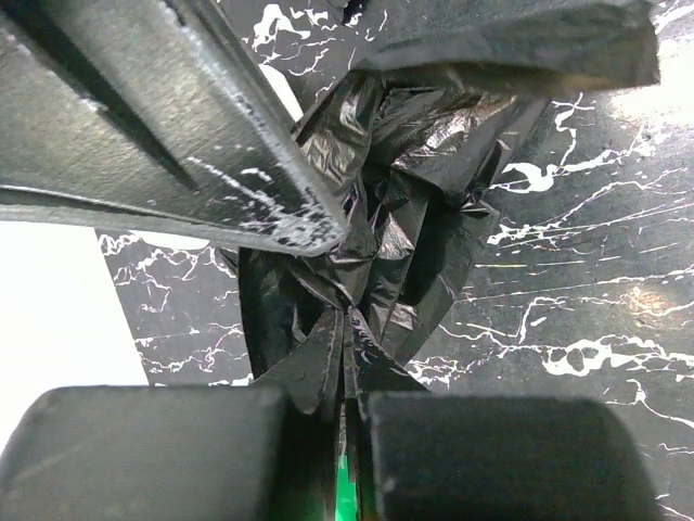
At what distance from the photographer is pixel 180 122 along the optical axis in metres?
0.080

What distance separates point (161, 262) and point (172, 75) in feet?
1.506

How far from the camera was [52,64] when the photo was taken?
0.068 meters

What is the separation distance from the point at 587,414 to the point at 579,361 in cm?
30.0

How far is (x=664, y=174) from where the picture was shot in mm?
243

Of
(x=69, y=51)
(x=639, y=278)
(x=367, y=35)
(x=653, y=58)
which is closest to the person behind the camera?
(x=69, y=51)

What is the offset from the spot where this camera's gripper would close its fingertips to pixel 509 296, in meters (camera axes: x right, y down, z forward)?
(0.117, 0.004, 0.155)

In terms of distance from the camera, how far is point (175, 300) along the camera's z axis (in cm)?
49.7

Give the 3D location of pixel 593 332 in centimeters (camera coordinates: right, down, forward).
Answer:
(16.5, 4.6, 28.2)

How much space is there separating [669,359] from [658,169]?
11.9 centimetres

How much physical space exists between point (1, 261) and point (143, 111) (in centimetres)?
51.6

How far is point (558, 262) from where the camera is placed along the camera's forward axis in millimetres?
282

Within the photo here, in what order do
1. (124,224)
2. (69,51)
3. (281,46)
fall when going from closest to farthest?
1. (69,51)
2. (124,224)
3. (281,46)

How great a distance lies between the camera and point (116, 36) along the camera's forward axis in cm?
6.9

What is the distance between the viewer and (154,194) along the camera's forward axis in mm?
87

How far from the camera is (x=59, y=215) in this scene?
8.3 cm

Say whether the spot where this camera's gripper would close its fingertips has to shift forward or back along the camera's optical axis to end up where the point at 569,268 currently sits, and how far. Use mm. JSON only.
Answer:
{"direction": "forward", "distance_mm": 130}

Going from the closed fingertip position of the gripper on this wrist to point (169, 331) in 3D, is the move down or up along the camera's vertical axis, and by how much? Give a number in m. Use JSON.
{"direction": "down", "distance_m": 0.063}

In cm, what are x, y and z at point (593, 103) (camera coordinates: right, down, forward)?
(14.7, -9.6, 25.1)

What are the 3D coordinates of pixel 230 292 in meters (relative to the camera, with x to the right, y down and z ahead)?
(-0.124, 0.030, 0.445)

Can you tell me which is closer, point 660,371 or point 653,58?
point 653,58

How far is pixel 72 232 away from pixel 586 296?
56.7 centimetres

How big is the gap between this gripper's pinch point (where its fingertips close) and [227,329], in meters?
0.344

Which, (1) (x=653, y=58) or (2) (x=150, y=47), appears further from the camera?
(1) (x=653, y=58)

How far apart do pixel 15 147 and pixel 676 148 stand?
0.976 ft

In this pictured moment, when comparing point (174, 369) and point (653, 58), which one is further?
point (174, 369)

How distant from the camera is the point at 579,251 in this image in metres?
0.274
